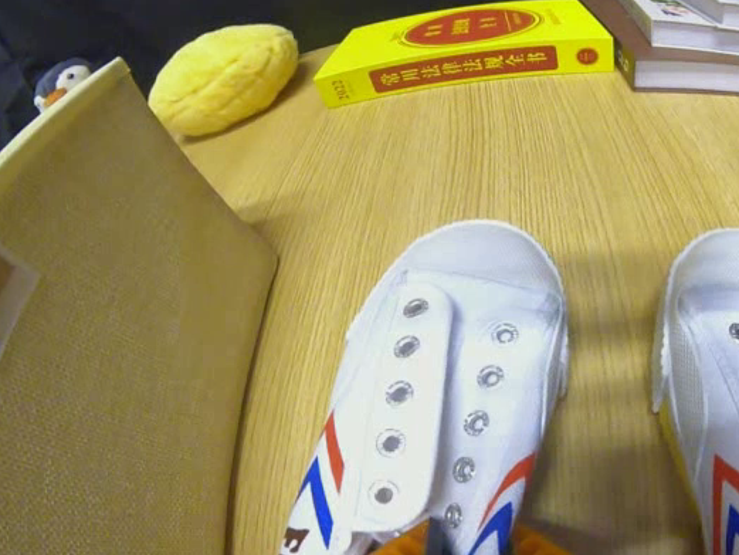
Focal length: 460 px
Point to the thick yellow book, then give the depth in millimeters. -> column 467, row 50, 350 mm
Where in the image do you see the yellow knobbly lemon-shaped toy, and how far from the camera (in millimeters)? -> column 224, row 77, 421 mm
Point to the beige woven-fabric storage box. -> column 71, row 408
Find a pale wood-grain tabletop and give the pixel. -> column 596, row 180
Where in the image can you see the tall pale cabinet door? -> Not in this picture.
